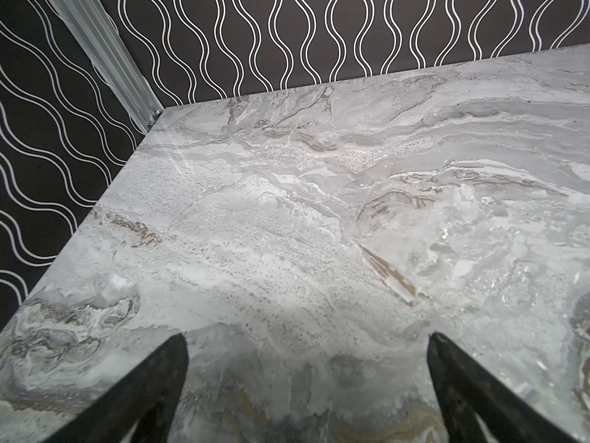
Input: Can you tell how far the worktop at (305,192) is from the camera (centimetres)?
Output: about 23.2cm
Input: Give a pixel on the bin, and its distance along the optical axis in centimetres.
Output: I can't spot any bin.
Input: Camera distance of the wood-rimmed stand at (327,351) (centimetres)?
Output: This image doesn't seem to have a wood-rimmed stand in it.
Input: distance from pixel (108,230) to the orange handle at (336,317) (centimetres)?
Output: I don't see an orange handle.
